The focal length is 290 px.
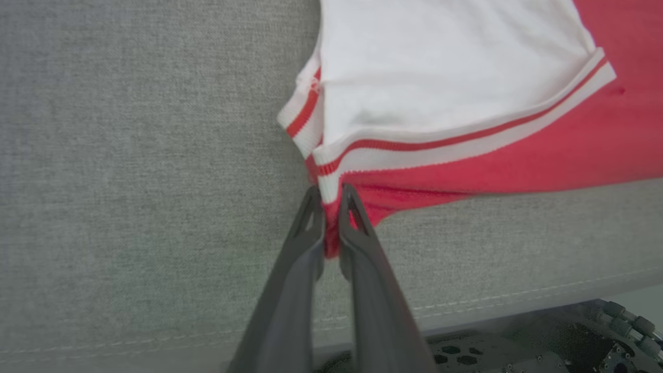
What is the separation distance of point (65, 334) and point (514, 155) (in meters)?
0.21

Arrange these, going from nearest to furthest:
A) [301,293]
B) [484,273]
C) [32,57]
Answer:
1. [301,293]
2. [32,57]
3. [484,273]

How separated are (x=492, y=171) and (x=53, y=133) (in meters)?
0.19

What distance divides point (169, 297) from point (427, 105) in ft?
0.45

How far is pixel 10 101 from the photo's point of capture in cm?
10.1

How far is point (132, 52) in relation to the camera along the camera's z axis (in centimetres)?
11.0

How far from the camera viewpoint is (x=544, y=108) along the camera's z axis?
0.465ft

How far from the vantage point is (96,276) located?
11.0 cm

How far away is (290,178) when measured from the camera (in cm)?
12.4

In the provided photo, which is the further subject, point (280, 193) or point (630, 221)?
point (630, 221)

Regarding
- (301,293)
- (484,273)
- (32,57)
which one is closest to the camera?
(301,293)

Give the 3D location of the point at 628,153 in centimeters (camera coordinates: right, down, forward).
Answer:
(16.0, -1.8, 15.4)

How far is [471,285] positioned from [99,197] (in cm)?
16.9

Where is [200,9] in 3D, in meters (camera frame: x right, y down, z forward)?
(-0.055, -0.075, 0.115)

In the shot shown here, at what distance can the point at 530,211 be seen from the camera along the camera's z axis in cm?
14.8

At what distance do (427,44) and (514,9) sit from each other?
0.05 m

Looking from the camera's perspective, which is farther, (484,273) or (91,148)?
(484,273)

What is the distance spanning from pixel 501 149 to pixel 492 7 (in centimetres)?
6.9

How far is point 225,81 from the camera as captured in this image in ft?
0.38

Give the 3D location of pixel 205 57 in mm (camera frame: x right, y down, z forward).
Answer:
(-52, -54, 115)

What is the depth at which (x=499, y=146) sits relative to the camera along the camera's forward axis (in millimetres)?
140

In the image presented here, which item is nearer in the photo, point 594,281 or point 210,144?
point 210,144

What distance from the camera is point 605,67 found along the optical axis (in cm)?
14.8
